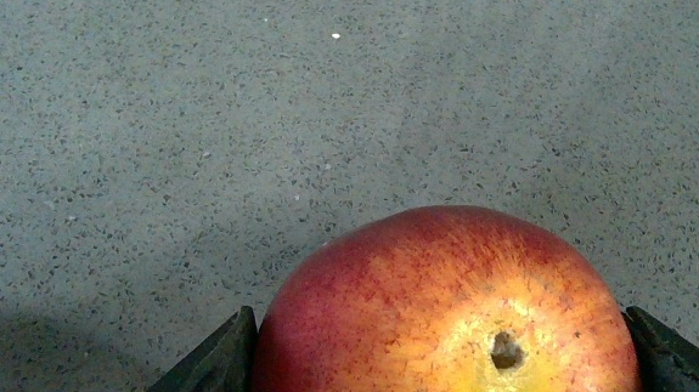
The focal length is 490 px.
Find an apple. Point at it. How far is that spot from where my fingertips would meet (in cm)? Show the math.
Where the fingertips would meet: pixel (430, 326), depth ≈ 10.2 cm
Apple: pixel (446, 359), depth ≈ 7.4 cm
Forward = object depth - fingertip depth = 7.4 - 10.2 = -2.8 cm
Right of the fingertips ≈ 0.0 cm
Down from the fingertips ≈ -0.1 cm
Total distance = √(forward² + right² + down²) = √((-2.8)² + 0.0² + (-0.1)²) = 2.8 cm
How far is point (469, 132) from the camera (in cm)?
25.7
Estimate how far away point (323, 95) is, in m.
0.259
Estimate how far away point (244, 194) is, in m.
0.224
